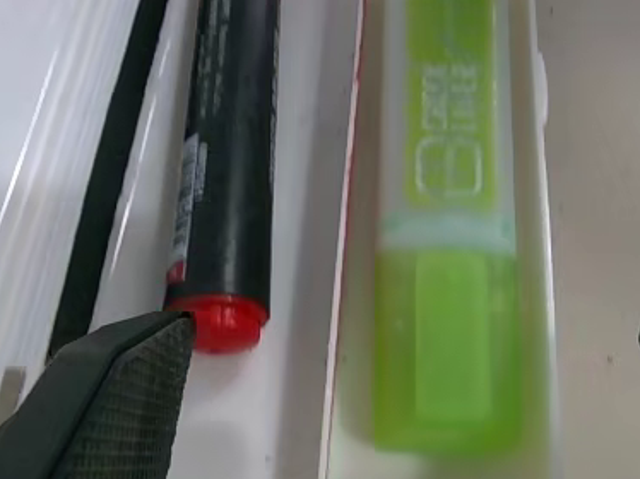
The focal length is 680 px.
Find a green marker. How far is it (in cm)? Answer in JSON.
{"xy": [449, 387], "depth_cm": 11.1}
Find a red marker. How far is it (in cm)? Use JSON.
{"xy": [221, 262], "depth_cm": 11.8}
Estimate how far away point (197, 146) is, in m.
0.13
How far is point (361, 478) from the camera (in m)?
0.12
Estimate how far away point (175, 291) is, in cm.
11.7
